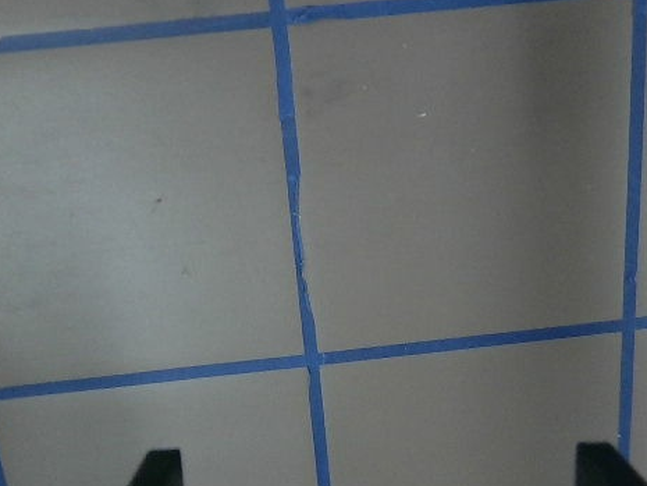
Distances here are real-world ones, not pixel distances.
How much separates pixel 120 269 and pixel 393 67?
0.23 m

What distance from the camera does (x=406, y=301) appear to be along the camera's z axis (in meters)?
0.47

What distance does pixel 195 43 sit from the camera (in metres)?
0.41

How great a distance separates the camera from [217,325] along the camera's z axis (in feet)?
1.53

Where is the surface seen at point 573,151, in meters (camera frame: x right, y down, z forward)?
(0.173, -0.064, 0.445)

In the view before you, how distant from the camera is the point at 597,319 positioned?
0.48 meters

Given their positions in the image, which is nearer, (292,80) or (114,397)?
(292,80)

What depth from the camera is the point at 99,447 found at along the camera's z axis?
0.49m

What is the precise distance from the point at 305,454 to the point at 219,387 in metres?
0.09

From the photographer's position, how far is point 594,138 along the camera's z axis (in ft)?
1.45

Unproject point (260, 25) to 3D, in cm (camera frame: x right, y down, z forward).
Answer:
(-4.0, -13.8, 40.9)

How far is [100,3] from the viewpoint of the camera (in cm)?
40.0

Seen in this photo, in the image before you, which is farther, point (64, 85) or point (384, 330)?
point (384, 330)

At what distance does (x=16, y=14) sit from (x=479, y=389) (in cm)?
41.1

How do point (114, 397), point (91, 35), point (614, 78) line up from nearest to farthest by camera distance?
1. point (91, 35)
2. point (614, 78)
3. point (114, 397)

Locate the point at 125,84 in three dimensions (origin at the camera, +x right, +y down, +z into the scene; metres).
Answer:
(-0.127, -0.102, 0.415)

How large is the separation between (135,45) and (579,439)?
43.8 centimetres

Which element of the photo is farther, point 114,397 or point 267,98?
point 114,397

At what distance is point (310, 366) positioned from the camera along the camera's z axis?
1.573 ft

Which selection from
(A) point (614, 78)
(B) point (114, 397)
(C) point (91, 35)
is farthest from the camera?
(B) point (114, 397)

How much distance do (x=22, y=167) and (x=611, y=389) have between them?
0.46 meters

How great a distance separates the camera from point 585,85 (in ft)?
1.42

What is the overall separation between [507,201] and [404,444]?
20.3 cm
